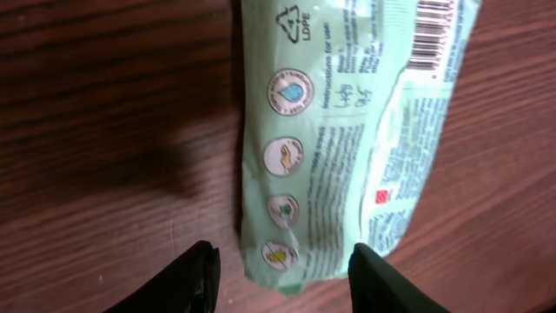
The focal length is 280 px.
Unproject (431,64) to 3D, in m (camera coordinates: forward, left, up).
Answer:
(0.088, -0.048, 0.029)

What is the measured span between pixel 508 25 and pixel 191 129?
0.14 m

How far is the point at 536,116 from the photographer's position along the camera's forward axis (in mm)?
149

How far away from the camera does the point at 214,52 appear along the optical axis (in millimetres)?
88

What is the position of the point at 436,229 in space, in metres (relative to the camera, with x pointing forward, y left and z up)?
(0.165, -0.093, -0.042)

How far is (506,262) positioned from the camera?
211 mm

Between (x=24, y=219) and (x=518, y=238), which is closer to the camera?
(x=24, y=219)

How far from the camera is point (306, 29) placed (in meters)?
0.07

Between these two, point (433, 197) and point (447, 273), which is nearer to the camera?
point (433, 197)

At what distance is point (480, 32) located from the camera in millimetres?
115

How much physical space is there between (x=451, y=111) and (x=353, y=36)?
0.269 ft

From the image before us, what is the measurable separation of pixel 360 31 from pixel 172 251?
0.10m

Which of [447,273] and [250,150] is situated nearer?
[250,150]

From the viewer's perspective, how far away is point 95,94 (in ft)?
0.27

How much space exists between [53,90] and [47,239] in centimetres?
5.3

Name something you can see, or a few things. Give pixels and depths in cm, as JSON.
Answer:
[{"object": "barcode", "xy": [432, 30], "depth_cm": 8.4}]

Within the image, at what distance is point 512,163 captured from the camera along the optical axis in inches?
6.32

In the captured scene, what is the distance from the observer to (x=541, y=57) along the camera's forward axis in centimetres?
13.2
